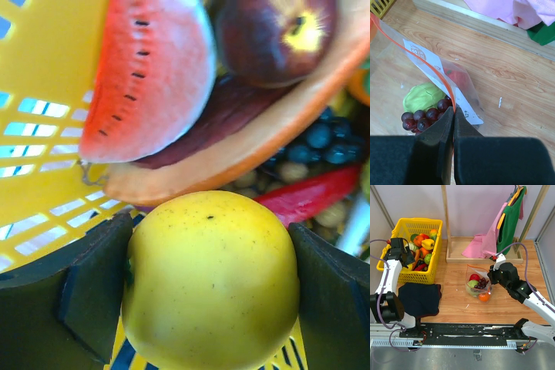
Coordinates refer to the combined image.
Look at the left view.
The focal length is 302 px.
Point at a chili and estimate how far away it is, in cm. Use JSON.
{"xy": [308, 197], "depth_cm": 22.7}
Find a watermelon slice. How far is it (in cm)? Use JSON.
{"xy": [150, 73], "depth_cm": 19.5}
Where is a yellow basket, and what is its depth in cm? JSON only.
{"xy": [22, 92], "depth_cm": 15.2}
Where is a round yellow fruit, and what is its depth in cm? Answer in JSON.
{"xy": [210, 277], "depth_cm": 9.9}
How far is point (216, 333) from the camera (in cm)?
9.6
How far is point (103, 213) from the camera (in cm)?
24.7
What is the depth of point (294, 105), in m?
0.208
